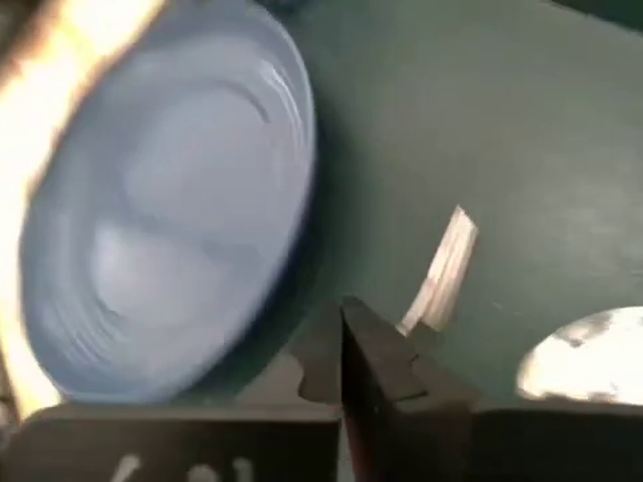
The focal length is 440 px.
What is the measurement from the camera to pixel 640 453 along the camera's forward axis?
36 mm

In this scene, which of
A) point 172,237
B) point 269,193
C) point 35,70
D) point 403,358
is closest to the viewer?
point 403,358

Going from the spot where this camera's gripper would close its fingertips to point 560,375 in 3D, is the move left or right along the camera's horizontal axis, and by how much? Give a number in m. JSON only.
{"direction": "right", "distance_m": 0.077}

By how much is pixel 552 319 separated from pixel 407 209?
7.6 cm

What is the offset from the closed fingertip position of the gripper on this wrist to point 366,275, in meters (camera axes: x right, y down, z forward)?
(0.018, -0.003, 0.100)

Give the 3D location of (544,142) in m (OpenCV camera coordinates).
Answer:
(0.092, -0.041, 0.186)

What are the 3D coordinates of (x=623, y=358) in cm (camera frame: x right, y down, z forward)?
(9.4, 3.7, 14.0)

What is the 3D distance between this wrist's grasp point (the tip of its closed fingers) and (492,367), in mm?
95

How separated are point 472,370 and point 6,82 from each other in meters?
0.60

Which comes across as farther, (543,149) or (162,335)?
(162,335)

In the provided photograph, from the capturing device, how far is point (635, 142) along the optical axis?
170mm

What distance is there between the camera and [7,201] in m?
0.43

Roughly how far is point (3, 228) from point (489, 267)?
458mm

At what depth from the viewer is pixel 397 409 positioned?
6.0cm

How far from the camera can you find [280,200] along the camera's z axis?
23.5 centimetres

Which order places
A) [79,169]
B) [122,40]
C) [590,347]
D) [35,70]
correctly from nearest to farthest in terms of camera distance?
[590,347] → [79,169] → [122,40] → [35,70]

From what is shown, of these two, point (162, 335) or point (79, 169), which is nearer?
point (162, 335)

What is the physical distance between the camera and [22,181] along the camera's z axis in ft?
1.39

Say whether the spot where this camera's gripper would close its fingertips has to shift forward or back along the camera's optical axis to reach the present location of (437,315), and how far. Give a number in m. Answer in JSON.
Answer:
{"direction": "forward", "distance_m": 0.079}

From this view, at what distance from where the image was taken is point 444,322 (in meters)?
0.19

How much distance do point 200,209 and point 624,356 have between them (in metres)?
0.22

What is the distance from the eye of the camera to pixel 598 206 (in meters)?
0.17

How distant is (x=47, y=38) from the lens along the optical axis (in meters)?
0.48

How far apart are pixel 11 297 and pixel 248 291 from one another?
0.28m

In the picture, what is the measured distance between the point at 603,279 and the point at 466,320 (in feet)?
0.17

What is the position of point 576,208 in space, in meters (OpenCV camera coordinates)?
(0.098, -0.013, 0.173)

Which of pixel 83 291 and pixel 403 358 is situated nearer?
pixel 403 358
